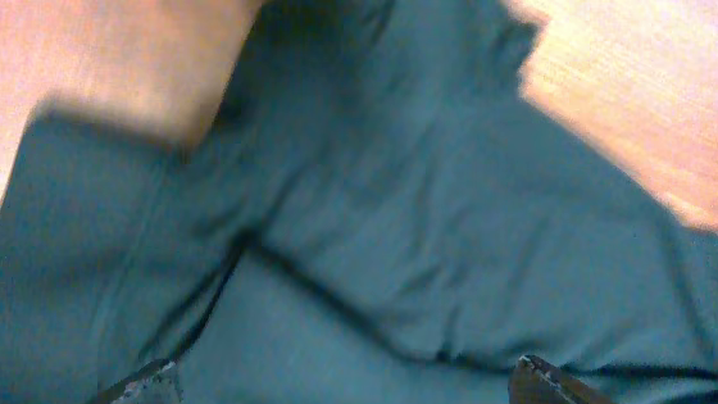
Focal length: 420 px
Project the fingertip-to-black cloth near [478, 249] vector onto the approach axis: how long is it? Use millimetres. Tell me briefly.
211 mm in the pointing direction.
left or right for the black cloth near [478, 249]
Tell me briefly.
That's right.
